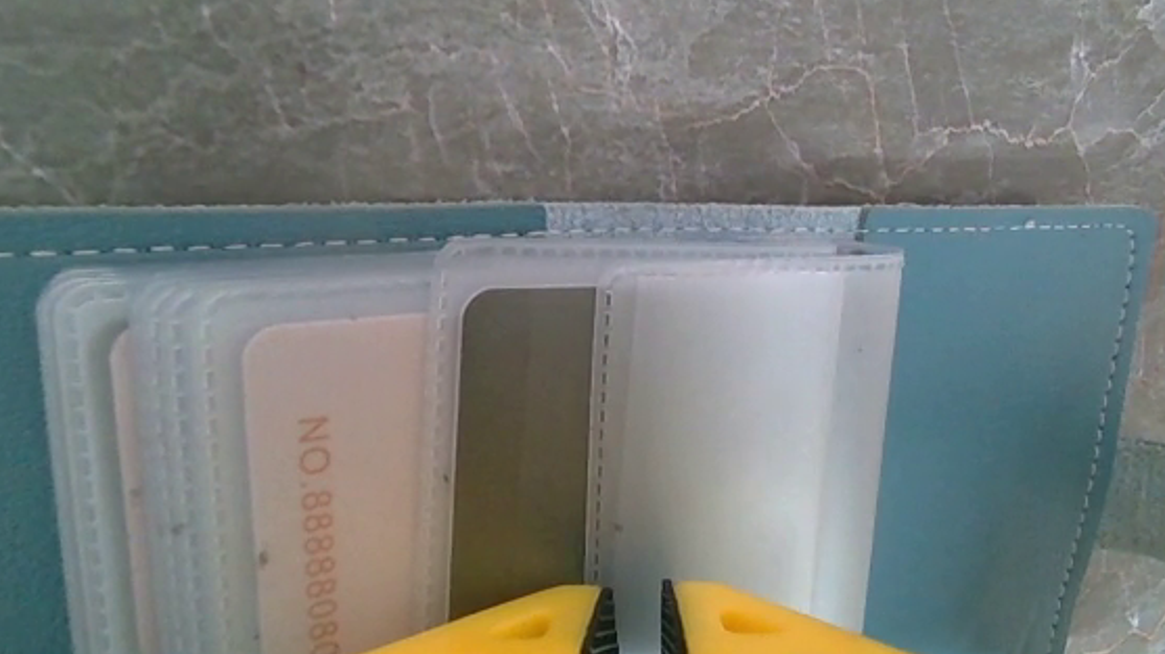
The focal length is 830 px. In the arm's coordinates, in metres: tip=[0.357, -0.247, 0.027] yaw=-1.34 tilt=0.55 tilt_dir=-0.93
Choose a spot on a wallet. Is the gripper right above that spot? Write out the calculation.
Wallet: pixel (676, 345)
Where the gripper would land: (623, 611)
Offset right in the picture ≈ 0.006 m
Offset up in the picture ≈ 0.031 m
Picture right, in the arm's axes = (cos(yaw), sin(yaw)) = (cos(-1.34), sin(-1.34)) = (0.229, -0.973)
Picture up, in the arm's axes = (-sin(yaw), cos(yaw)) = (0.973, 0.229)
Move = offset right * picture right + offset up * picture up = 0.006 * (0.229, -0.973) + 0.031 * (0.973, 0.229) = (0.032, 0.001) m
Goal = tip + move = (0.357, -0.247) + (0.032, 0.001) = (0.389, -0.246) m
Length of the move = sqrt(0.032^2 + 0.001^2) = 0.032 m
Lined up (within 0.02 m)? 0.032 >= 0.02, so no
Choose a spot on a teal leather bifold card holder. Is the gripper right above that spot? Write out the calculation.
Teal leather bifold card holder: pixel (1019, 297)
Where the gripper would land: (623, 611)
Offset right in the picture ≈ 0.069 m
Offset up in the picture ≈ 0.028 m
Picture right, in the arm's axes = (cos(yaw), sin(yaw)) = (cos(-1.34), sin(-1.34)) = (0.229, -0.973)
Picture up, in the arm's axes = (-sin(yaw), cos(yaw)) = (0.973, 0.229)
Move = offset right * picture right + offset up * picture up = 0.069 * (0.229, -0.973) + 0.028 * (0.973, 0.229) = (0.043, -0.061) m
Goal = tip + move = (0.357, -0.247) + (0.043, -0.061) = (0.400, -0.308) m
Length of the move = sqrt(0.043^2 + (-0.061)^2) = 0.075 m
Lined up (within 0.02 m)? 0.075 >= 0.02, so no
